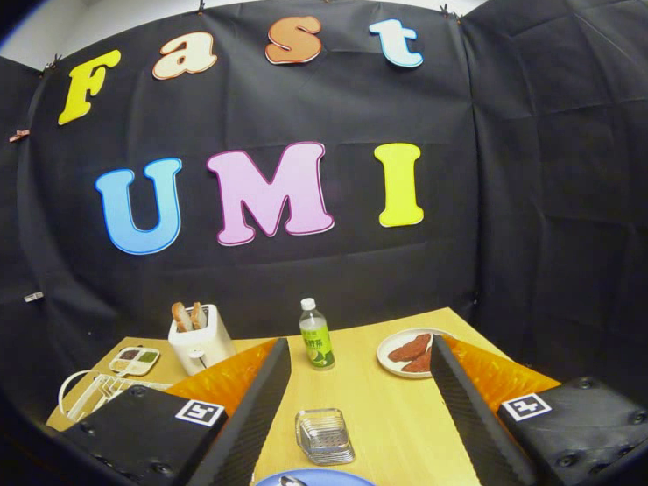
Give me the depth of pixel (499, 241). Answer: about 35.6 inches
Who's farther from the camera here, pixel (121, 184) or pixel (349, 394)? Answer: pixel (121, 184)
Pixel (247, 98) and pixel (386, 411): which of them is farther from the lens? Answer: pixel (247, 98)
How far is pixel (247, 98) to pixel (386, 411)? Answer: about 39.2 inches
For this image, determine the depth of pixel (364, 208). Answer: about 34.2 inches
